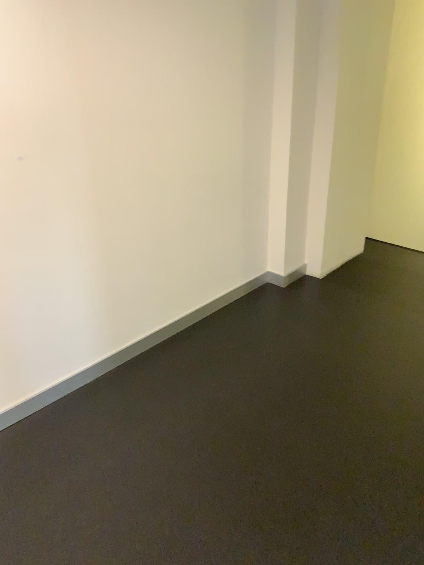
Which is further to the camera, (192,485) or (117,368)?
(117,368)

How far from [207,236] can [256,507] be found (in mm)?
1421

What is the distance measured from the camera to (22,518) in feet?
5.26

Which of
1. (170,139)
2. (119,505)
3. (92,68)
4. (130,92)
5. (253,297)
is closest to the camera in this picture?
(119,505)

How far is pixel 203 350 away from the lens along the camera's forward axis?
2455 millimetres

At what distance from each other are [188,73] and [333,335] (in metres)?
1.52

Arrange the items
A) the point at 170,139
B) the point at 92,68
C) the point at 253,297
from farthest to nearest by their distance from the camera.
1. the point at 253,297
2. the point at 170,139
3. the point at 92,68

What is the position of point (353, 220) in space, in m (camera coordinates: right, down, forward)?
(0.98, -0.42, 3.28)

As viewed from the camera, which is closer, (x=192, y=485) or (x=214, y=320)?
(x=192, y=485)

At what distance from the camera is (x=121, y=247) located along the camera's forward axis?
85.5 inches

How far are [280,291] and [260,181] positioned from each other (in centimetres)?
72

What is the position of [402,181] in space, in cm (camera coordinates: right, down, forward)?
(157, -83, 390)

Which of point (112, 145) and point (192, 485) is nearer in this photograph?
point (192, 485)

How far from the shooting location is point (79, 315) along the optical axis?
6.91 feet

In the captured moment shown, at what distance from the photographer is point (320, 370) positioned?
2287mm

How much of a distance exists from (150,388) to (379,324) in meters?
1.33

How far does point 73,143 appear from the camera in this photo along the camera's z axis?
1.84 meters

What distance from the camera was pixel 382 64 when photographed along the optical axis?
285 cm

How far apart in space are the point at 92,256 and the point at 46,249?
23cm

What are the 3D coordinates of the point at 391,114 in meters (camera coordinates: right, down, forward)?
(1.41, -1.32, 3.73)

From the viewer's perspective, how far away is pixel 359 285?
3.07 meters

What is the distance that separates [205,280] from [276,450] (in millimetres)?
1109

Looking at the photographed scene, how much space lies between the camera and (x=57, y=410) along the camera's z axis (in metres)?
2.07
